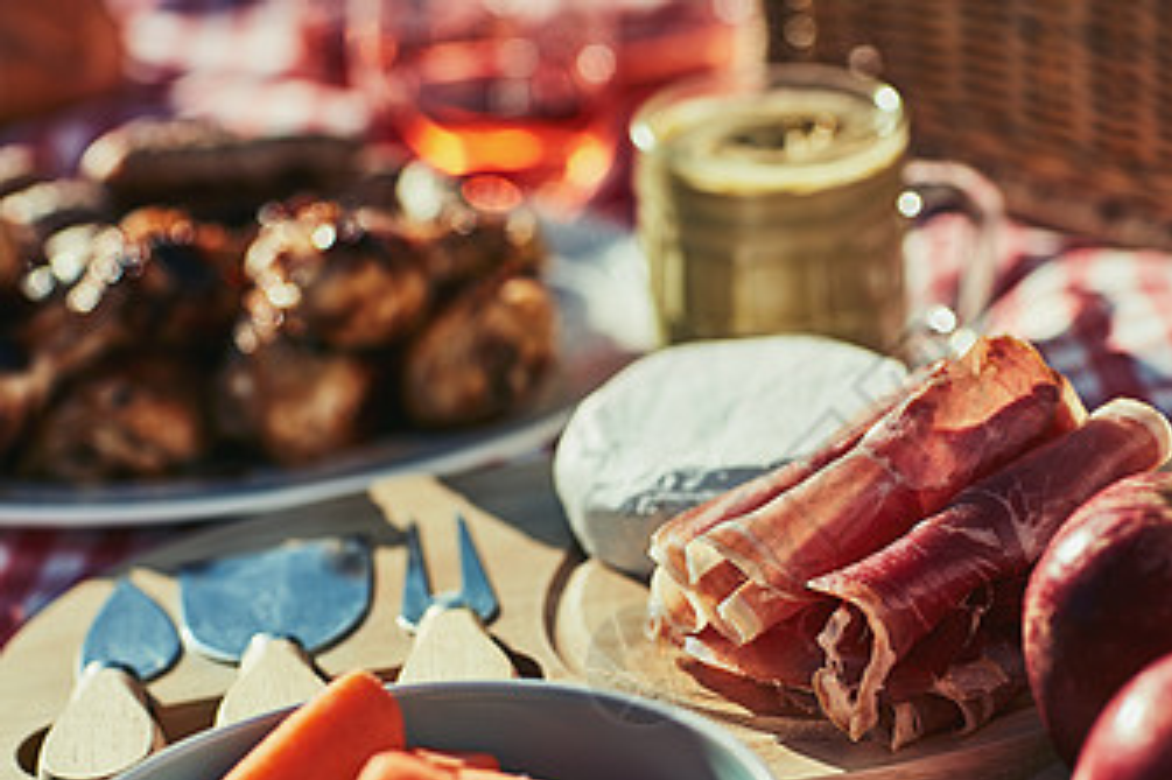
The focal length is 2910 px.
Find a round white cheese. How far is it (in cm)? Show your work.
Position in the image: (701, 431)
Endpoints: (561, 498), (890, 358)
Span in pixels = √((890 - 561)² + (498 - 358)²) = 358 px
Actual span ≈ 9.2 cm
Depth = focal length × actual span / span in pixels = 2910 × 9.2 / 358 = 74.8 cm
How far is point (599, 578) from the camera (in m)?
0.74
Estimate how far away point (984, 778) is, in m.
0.66
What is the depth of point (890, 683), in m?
0.66
